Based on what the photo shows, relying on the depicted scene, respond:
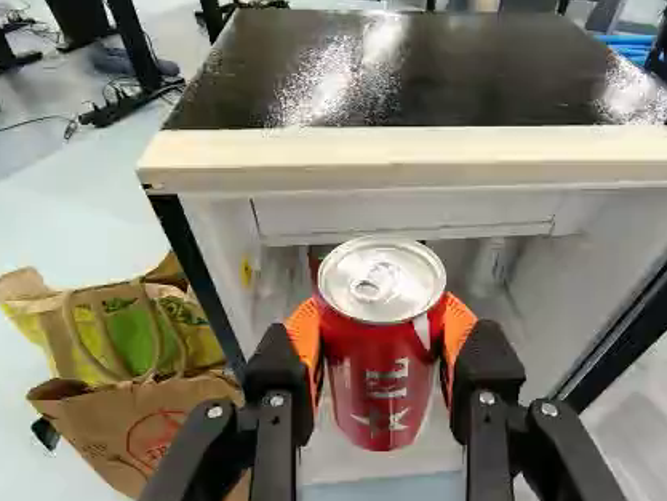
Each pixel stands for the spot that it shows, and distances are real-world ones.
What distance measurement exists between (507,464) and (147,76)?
92.94 inches

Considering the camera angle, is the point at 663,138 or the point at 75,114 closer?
the point at 663,138

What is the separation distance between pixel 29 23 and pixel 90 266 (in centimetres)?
314.9

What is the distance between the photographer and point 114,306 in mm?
880

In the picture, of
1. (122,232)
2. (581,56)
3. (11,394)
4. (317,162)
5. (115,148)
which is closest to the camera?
(317,162)

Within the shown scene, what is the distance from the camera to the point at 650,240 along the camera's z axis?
1.063 feet

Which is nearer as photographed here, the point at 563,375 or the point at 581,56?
the point at 581,56

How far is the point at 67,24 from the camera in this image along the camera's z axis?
2842mm

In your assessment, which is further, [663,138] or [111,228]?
[111,228]

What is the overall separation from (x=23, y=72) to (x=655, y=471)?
3.380 m

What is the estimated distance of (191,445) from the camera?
4.63 inches

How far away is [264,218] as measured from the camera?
15.36 inches

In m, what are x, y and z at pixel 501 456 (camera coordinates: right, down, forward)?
(0.047, 0.058, 0.104)

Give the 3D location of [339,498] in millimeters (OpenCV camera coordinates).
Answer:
(16, 519, 813)

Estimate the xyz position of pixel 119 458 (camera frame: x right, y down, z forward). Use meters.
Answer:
(-0.385, 0.378, 0.747)

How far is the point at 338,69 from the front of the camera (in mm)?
372

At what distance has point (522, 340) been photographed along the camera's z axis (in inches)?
23.26

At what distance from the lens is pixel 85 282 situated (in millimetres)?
1273

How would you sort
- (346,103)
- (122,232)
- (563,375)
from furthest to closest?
1. (122,232)
2. (563,375)
3. (346,103)

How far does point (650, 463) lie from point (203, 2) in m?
2.609

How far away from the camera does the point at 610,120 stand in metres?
0.292

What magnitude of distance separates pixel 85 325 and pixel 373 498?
0.724 m

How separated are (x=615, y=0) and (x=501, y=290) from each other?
10.117 ft
